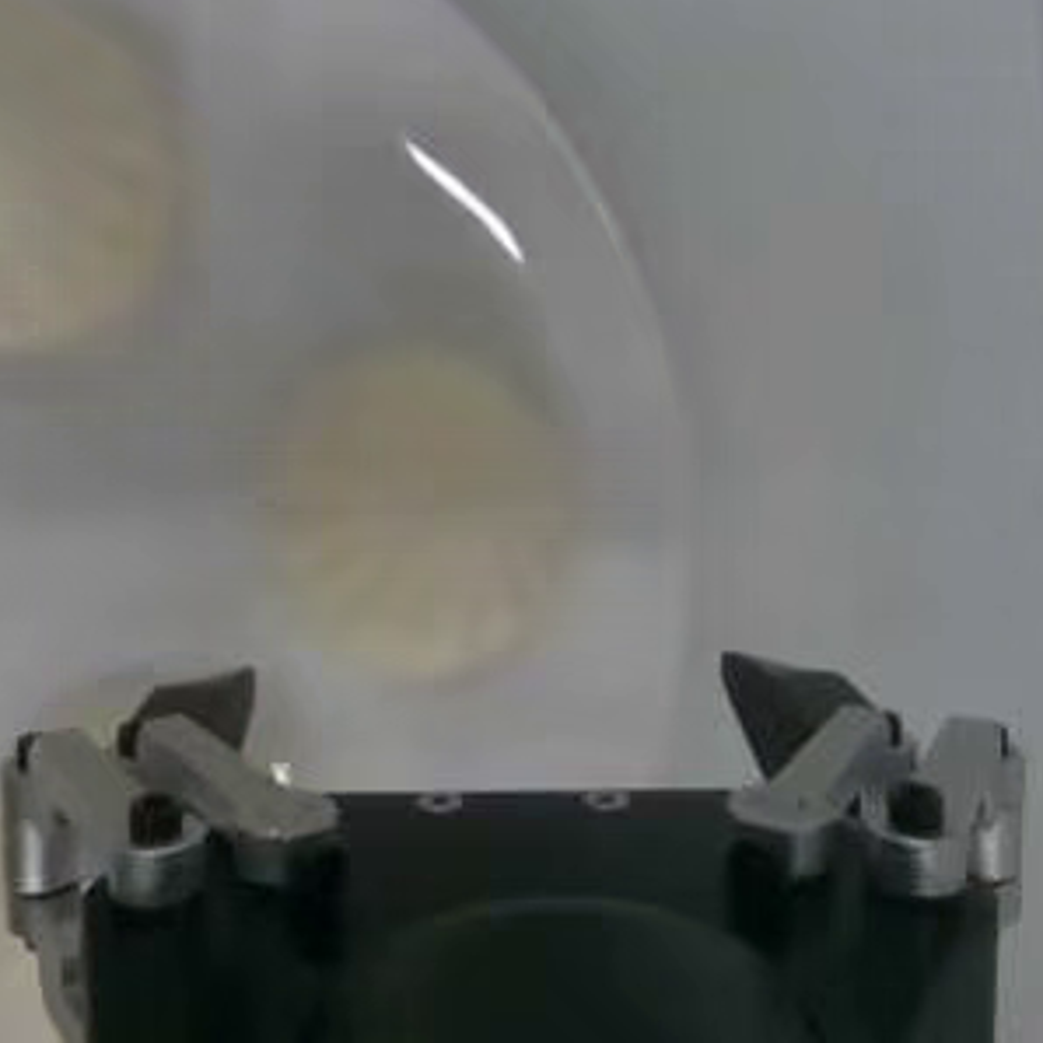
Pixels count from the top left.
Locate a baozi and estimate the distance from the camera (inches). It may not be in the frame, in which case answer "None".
column 418, row 512, 11.9 inches

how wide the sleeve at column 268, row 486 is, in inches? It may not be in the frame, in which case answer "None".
None

